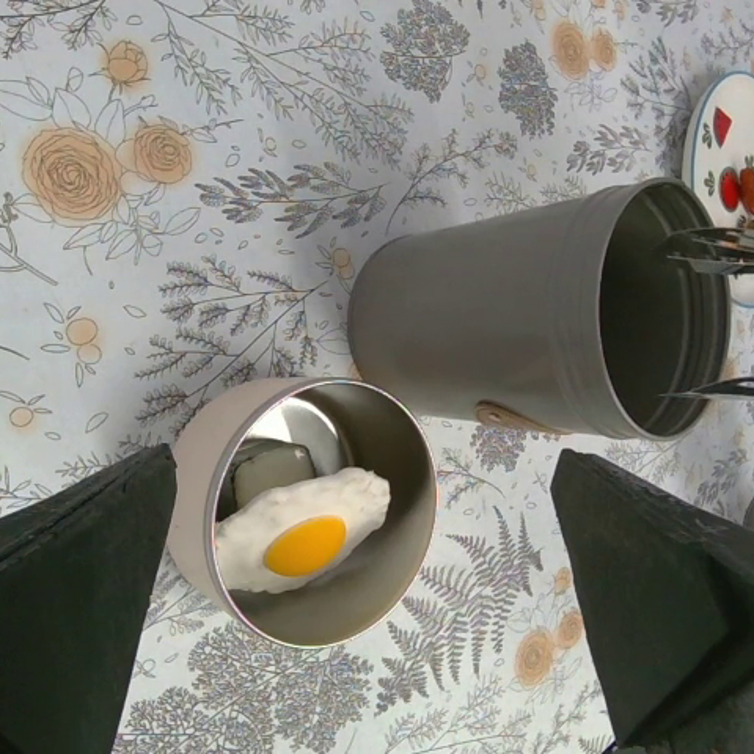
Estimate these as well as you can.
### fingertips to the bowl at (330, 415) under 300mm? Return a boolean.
True

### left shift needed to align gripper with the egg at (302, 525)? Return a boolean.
True

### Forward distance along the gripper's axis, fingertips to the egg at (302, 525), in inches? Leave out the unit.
2.3

